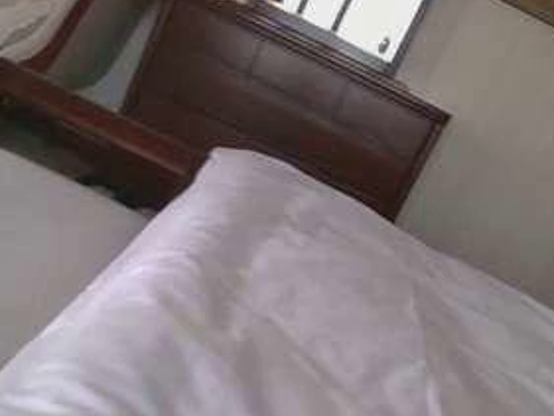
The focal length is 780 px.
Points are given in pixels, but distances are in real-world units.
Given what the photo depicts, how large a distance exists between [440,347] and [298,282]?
7.16 inches

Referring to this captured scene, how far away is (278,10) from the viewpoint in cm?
339.9

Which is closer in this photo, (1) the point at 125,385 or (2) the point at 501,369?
(1) the point at 125,385

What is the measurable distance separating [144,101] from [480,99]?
4.742 ft

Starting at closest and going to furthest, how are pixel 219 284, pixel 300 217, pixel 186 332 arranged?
1. pixel 186 332
2. pixel 219 284
3. pixel 300 217

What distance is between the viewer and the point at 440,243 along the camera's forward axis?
3568mm

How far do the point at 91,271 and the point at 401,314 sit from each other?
0.468 metres

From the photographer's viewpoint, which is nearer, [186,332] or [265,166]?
[186,332]

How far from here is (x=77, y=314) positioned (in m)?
0.721

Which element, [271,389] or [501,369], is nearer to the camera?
[271,389]

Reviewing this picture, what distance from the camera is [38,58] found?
278.3 centimetres

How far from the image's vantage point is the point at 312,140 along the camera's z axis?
304.1 centimetres

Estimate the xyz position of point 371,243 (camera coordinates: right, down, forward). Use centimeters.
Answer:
(15.5, 6.0, 127.9)

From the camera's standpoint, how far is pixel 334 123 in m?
3.029

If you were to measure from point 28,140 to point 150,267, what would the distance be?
2649mm

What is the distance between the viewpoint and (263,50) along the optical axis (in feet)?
9.840

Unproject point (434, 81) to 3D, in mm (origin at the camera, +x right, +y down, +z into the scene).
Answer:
(681, -536, 3450)

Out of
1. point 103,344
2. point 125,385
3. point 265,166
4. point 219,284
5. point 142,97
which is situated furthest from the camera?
point 142,97

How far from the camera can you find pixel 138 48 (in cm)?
338.8

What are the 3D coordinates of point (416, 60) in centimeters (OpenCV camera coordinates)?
(60.1, -62.5, 343.8)

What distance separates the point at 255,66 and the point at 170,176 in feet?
4.957

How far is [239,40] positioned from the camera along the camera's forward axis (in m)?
2.997

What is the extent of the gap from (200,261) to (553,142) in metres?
2.943
